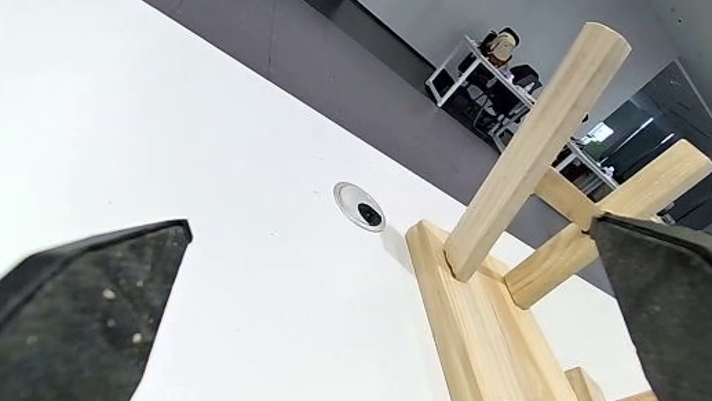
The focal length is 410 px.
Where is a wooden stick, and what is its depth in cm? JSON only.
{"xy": [598, 51], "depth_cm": 28.6}
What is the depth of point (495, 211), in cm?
32.3
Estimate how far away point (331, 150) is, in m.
0.405
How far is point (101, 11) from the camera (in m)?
0.308
